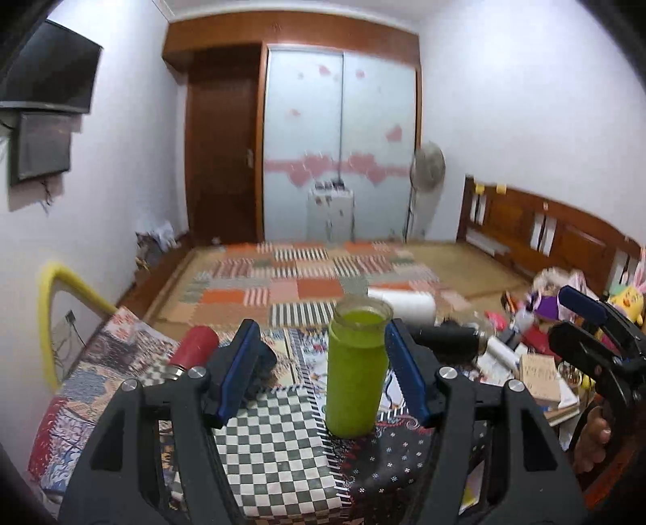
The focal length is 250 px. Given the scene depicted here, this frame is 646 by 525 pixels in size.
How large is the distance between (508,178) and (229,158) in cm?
265.5

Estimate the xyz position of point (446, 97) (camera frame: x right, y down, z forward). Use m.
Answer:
(1.076, -1.423, 1.626)

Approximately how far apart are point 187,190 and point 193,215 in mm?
313

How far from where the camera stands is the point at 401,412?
28.6cm

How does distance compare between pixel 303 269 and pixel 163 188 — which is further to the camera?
pixel 163 188

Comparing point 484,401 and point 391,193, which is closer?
point 484,401

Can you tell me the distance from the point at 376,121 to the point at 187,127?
6.819 ft

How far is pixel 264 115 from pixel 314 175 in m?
0.73

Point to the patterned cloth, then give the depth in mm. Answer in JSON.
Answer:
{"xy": [283, 452], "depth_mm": 228}

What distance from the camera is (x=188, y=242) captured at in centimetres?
133.5

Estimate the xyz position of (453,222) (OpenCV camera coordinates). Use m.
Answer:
(1.084, -0.316, 1.860)

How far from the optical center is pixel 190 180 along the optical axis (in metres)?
2.48

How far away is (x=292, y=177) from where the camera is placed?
2.15m

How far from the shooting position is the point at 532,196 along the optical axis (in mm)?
1018

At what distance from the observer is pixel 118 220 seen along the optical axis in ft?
4.22

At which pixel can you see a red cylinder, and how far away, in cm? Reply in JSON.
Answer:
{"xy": [194, 349], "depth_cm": 32.1}

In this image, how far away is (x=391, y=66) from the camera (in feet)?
6.00

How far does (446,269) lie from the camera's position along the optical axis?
124.6 centimetres

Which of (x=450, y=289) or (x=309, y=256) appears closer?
(x=450, y=289)

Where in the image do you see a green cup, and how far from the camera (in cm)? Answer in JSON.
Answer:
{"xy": [355, 376], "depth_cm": 20.9}
